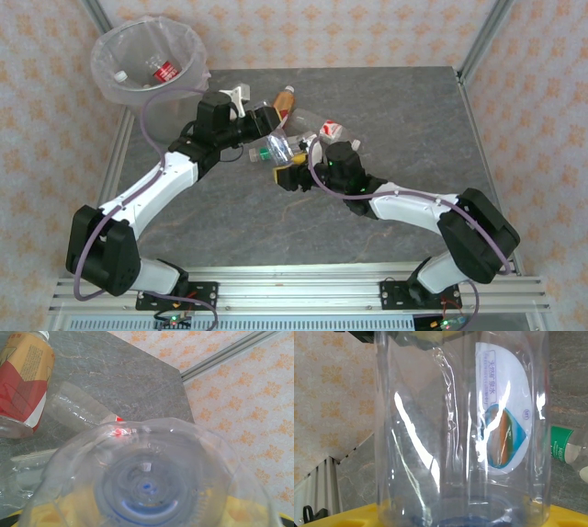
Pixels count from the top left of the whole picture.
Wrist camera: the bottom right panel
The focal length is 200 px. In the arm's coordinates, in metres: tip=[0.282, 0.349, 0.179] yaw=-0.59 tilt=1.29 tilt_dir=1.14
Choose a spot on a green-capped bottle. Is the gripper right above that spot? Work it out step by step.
Green-capped bottle: at (561, 443)
Going straight down, the gripper lands at: (461, 508)
Gap right in the picture ≈ 0.064 m
Gap up in the picture ≈ 0.104 m
Picture right, in the arm's axes = (cos(yaw), sin(yaw)) = (cos(-0.59), sin(-0.59)) = (0.831, -0.556)
Picture up, in the arm's axes = (-sin(yaw), cos(yaw)) = (0.556, 0.831)
Move = gap right · picture right + gap up · picture up = 0.064 · (0.831, -0.556) + 0.104 · (0.556, 0.831) = (0.111, 0.051) m
Target = tip + move = (0.282, 0.349) + (0.111, 0.051) = (0.393, 0.400) m
Distance to move = √(0.111² + 0.051²) = 0.122 m
Lined up (within 0.02 m)? 0.122 ≥ 0.02, so no
